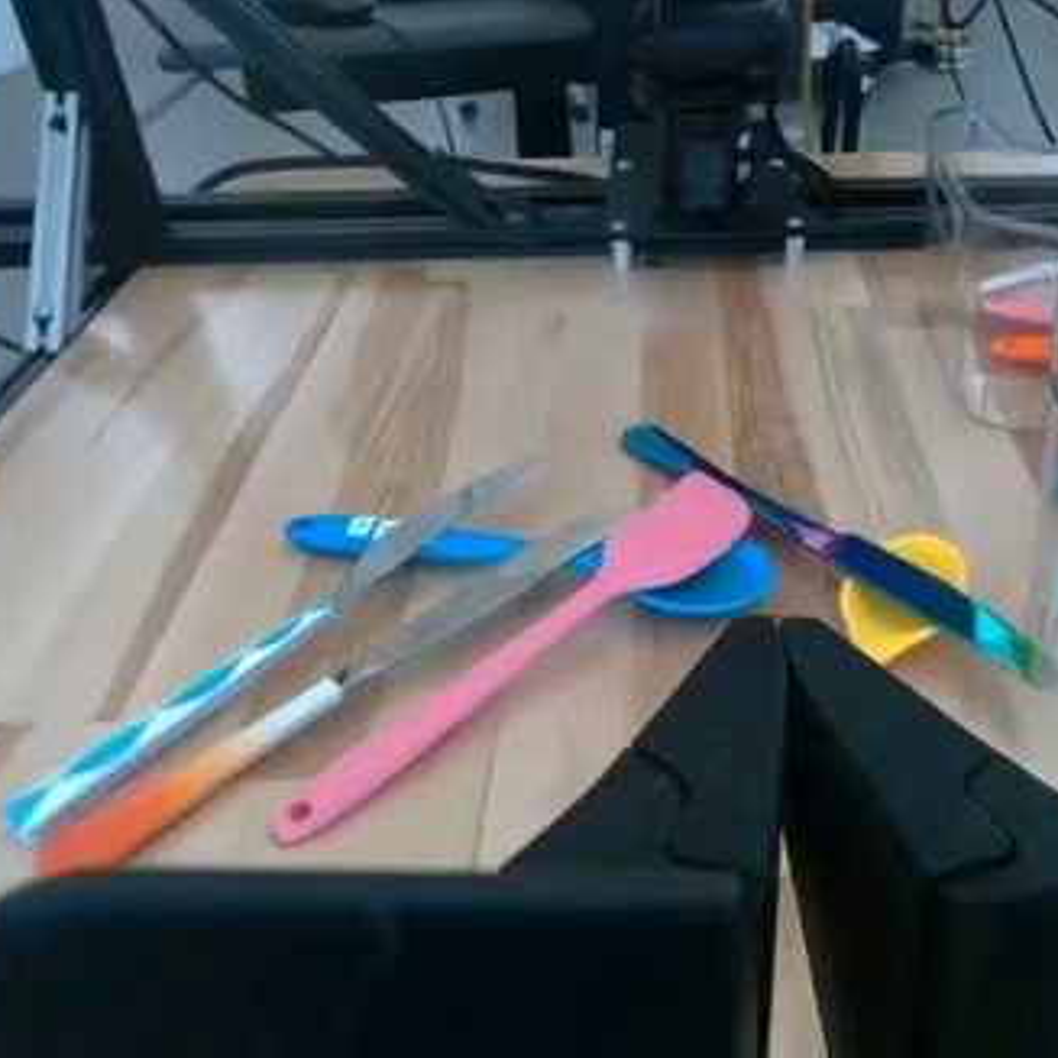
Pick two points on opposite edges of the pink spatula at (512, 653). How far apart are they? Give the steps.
Actual span ≈ 20.4 cm
Edge pixels: (272, 827), (733, 494)
Span in the image = √((733 − 272)² + (827 − 494)²) = 569 px
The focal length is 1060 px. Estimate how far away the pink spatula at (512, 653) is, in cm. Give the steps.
Depth = focal length × actual span / span in the image = 1060 × 20.4 / 569 = 38.0 cm
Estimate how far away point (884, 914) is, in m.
0.068
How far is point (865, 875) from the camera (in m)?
0.072
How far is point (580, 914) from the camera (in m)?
0.035
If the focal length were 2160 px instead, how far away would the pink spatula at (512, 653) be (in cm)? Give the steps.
Depth = focal length × actual span / span in the image = 2160 × 20.4 / 569 = 77.4 cm
